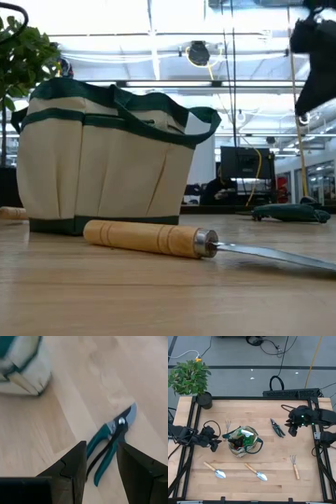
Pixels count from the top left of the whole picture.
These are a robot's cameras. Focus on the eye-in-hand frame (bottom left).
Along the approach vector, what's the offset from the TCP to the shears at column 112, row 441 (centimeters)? 14.0 centimeters
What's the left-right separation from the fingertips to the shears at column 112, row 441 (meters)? 0.036 meters right
